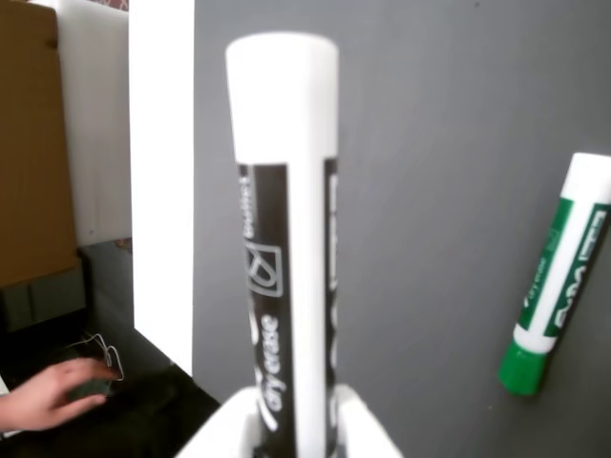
> Does the spot at (460, 32) sit beyond the 22 cm mark from the camera? Format: JSON
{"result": false}
> Is the spot at (404, 261) nearer than 8.1 cm to the camera or not? Format: JSON
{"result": false}
> Give the 3D distance separating the spot at (526, 316) and the spot at (581, 42). (in cm) Format: JSON
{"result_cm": 11.4}
